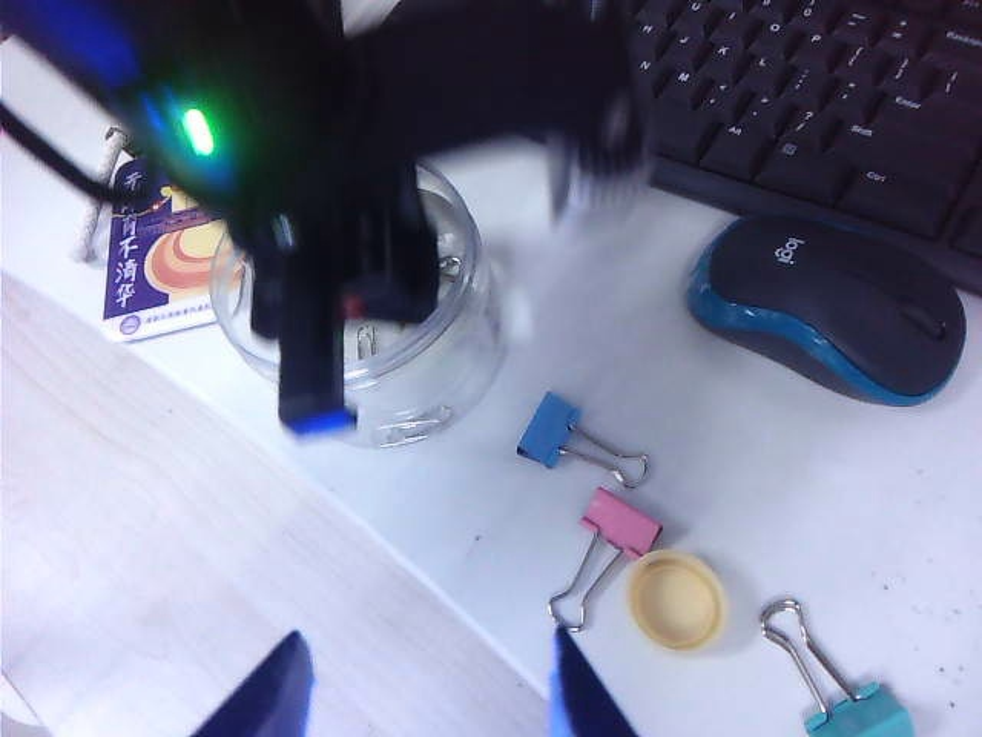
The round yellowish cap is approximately 3.0 cm in width.
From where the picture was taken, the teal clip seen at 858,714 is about 21.0 cm away.
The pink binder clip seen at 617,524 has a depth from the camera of 24.7 cm.
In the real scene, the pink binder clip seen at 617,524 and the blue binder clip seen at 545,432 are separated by 4.4 cm, point to point.
